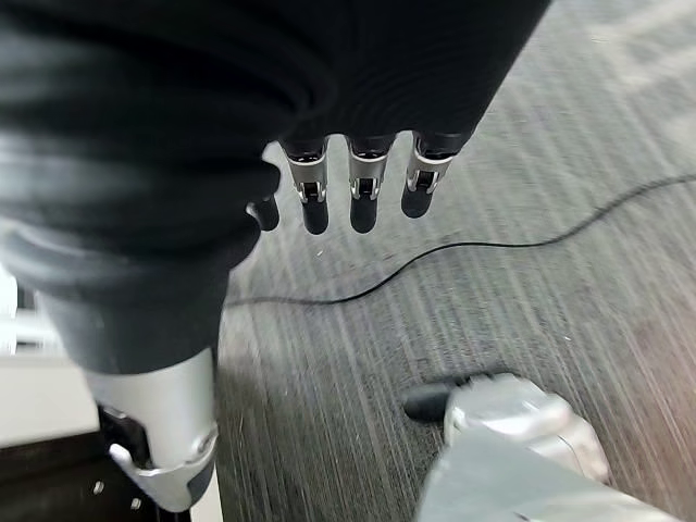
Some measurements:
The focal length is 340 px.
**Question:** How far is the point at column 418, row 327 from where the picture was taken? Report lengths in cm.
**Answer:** Approx. 66.4cm.

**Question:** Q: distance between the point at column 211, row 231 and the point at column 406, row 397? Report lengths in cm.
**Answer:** Approx. 65.4cm.

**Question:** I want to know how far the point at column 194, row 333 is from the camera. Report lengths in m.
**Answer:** Approx. 0.069m.

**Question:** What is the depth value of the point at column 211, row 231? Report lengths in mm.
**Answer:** Approx. 62mm.

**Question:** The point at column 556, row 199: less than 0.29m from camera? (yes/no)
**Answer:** No.

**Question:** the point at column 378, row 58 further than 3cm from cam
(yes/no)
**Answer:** Yes.

